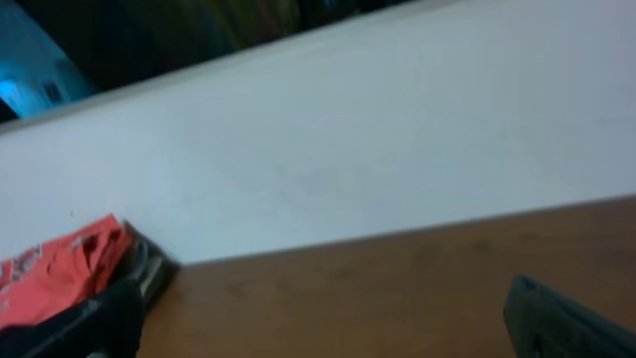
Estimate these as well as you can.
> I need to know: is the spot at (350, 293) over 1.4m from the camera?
No.
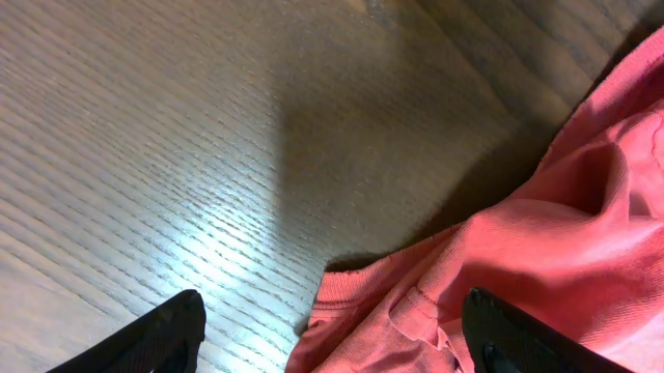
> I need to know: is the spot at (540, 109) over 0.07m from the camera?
Yes.
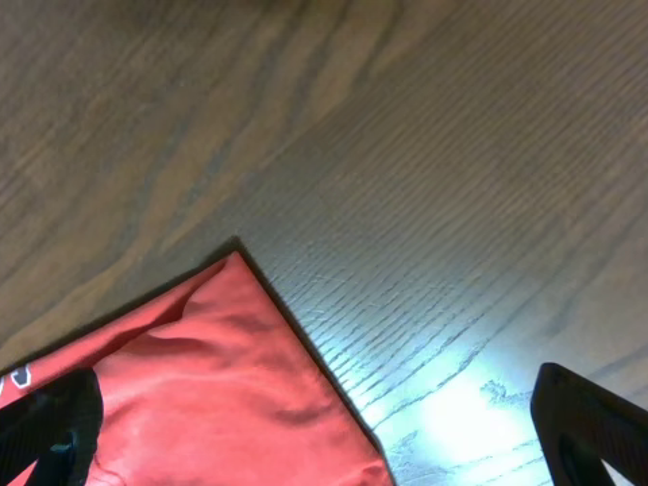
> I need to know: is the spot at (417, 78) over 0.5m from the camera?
No.
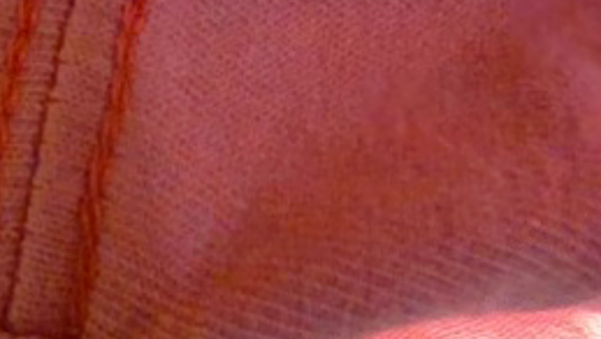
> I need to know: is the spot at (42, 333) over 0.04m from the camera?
Yes.
